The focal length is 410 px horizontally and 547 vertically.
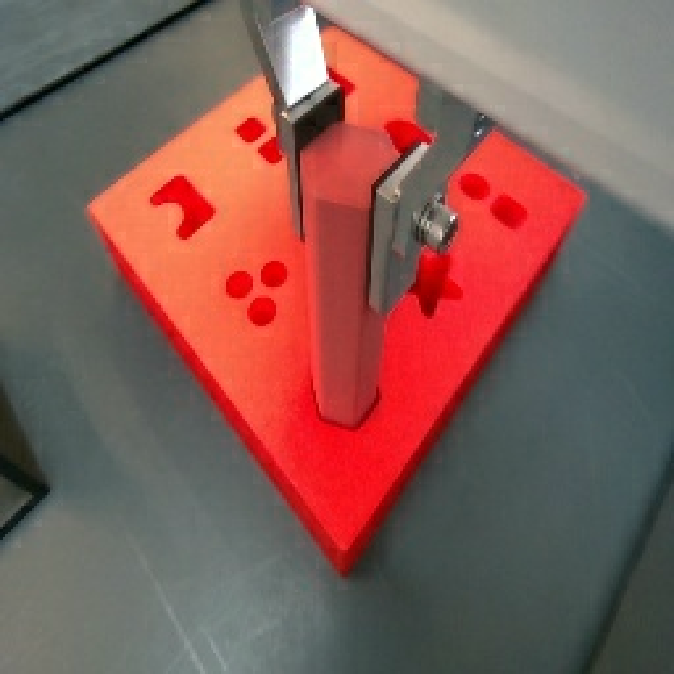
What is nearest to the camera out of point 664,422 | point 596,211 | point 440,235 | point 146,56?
point 440,235

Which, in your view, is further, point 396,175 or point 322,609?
point 322,609

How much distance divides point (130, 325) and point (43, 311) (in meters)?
0.065

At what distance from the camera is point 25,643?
20.2 cm

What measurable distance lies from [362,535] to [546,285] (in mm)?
200

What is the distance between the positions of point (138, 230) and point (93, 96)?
0.711 feet

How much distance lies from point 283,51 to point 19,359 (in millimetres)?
250

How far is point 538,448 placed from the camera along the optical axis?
24.3 centimetres

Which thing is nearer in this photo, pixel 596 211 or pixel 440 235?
pixel 440 235

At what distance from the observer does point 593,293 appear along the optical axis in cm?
29.0

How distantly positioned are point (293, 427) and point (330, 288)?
6.9cm

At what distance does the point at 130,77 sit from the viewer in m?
0.399

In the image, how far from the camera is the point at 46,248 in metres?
0.309

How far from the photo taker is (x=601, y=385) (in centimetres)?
26.0

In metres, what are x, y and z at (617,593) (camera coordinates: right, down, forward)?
(0.149, 0.100, 0.211)

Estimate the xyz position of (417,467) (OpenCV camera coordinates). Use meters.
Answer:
(0.051, 0.056, 0.236)

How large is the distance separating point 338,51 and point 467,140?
253 millimetres

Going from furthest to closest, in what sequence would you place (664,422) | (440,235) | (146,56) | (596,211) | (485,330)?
1. (146,56)
2. (596,211)
3. (664,422)
4. (485,330)
5. (440,235)

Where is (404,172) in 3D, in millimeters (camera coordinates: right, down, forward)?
(22, -37, 123)

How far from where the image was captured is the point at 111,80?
39.8cm

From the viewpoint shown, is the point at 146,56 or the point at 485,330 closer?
the point at 485,330

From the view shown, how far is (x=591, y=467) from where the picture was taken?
0.781ft

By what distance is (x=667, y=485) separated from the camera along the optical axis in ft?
0.767
